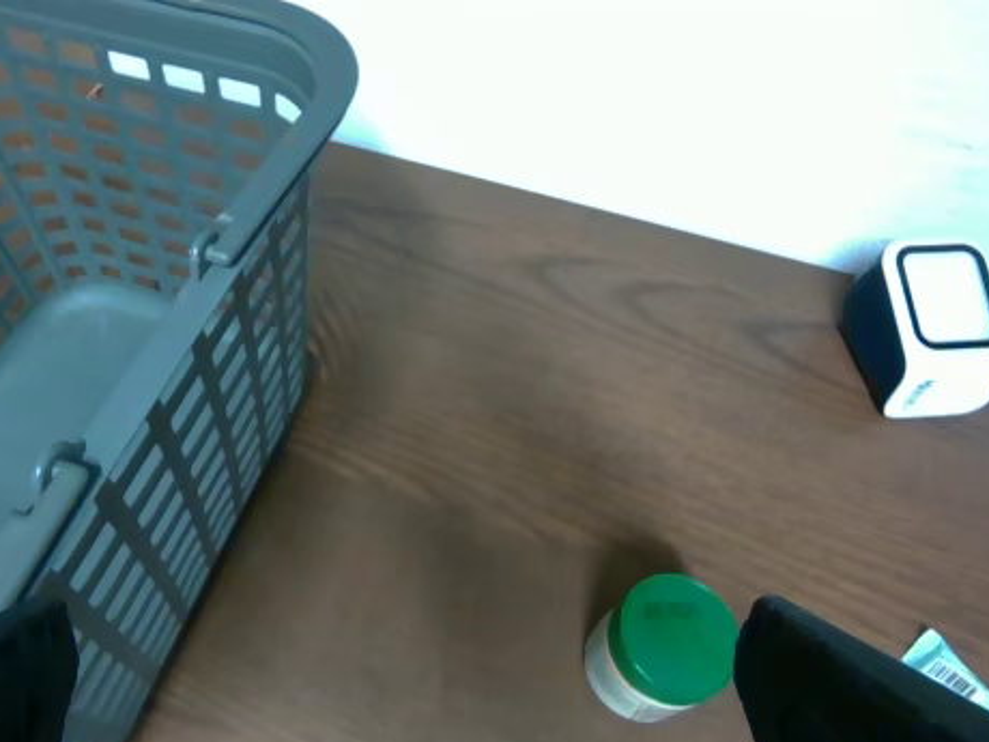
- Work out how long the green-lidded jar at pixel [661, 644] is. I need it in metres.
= 0.091
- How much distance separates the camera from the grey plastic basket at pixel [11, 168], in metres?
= 0.462
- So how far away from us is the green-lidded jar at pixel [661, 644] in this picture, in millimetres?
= 372
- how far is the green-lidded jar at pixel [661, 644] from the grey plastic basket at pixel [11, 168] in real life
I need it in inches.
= 19.6
